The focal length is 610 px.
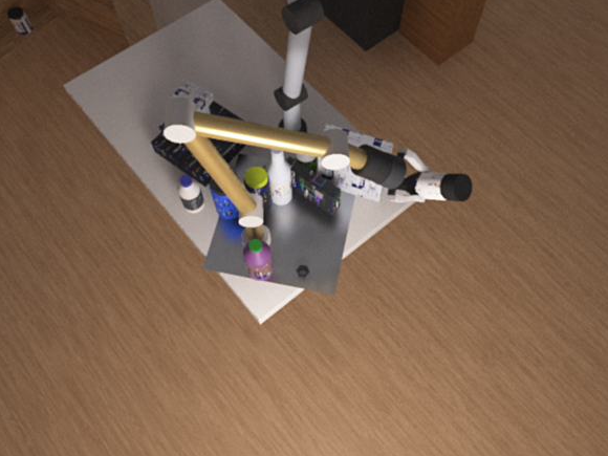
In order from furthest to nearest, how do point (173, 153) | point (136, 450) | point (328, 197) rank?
point (136, 450)
point (173, 153)
point (328, 197)

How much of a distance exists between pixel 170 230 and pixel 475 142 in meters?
1.380

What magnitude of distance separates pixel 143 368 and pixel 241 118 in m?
1.075

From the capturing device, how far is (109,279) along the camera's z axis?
8.038ft

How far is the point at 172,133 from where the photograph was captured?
1.134 m

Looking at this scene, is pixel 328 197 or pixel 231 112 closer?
pixel 328 197

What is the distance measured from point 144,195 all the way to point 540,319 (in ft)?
5.518

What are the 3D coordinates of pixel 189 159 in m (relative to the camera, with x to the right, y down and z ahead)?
(-0.313, -0.186, 1.689)

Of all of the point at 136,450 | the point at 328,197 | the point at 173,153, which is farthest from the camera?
the point at 136,450

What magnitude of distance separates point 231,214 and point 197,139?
47.4 centimetres

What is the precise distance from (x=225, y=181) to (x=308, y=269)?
1.240 ft

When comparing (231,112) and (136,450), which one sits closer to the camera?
(231,112)

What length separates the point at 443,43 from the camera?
2.766m

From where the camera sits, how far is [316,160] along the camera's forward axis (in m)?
1.664

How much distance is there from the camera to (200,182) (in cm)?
170.7

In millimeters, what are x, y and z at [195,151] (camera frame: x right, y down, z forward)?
(-212, -150, 1207)

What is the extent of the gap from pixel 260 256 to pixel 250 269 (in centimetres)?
7.0

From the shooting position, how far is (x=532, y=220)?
2.538 m

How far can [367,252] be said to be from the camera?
2.486 m

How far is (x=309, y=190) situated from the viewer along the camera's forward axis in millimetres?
1636

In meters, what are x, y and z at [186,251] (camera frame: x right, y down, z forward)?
(-0.475, 0.093, 2.499)

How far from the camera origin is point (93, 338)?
2.347m
